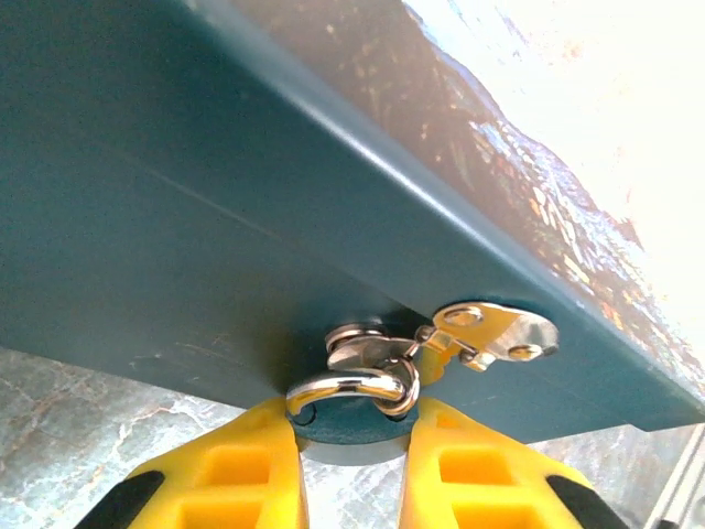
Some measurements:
farther from lens, the spot at pixel column 617, row 177 or the spot at pixel column 359, row 484: The spot at pixel column 617, row 177.
farther from lens, the spot at pixel column 530, row 435 or the spot at pixel column 376, row 265: The spot at pixel column 530, row 435.
farther from lens, the spot at pixel column 255, row 34 or the spot at pixel column 324, row 444: The spot at pixel column 324, row 444.
viewer distance to the spot at pixel column 97, row 382: 12 cm.
distance between the spot at pixel column 376, row 265 and the spot at pixel column 255, row 34: 3 cm.
